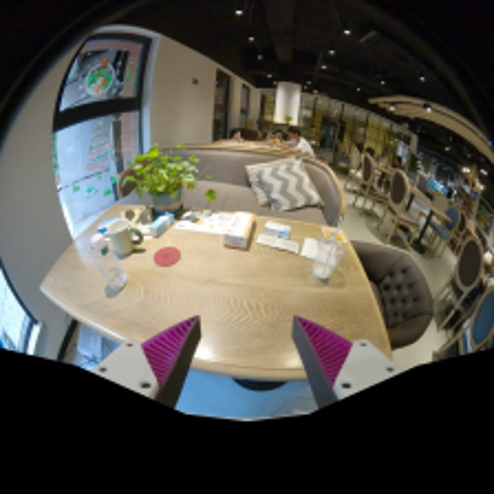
What's the cushion's width?
=> ~44.4 cm
the red coaster vs the cushion, which is further away
=> the cushion
Camera distance of the dark chair?
=> ~73.7 cm
